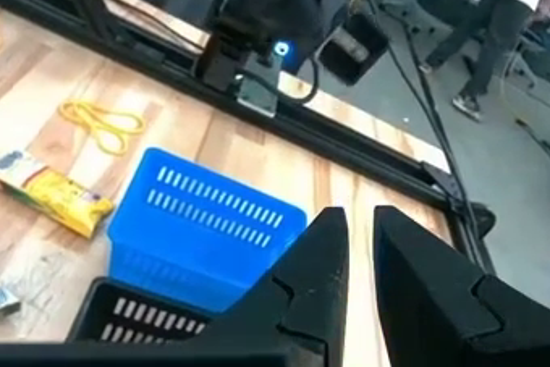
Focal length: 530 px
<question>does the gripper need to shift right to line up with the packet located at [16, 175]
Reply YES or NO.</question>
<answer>NO</answer>
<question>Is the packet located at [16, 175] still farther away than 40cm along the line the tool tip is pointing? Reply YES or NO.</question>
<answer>NO</answer>
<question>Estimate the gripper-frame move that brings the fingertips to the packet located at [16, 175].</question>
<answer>0.244m left, 0.107m down, 0.271m forward</answer>
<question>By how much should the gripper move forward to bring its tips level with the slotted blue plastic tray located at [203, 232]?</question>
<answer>0.323m</answer>
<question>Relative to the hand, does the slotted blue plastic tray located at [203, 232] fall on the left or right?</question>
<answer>Left</answer>
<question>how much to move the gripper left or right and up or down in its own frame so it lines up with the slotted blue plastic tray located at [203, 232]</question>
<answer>0.118m left, 0.185m down</answer>
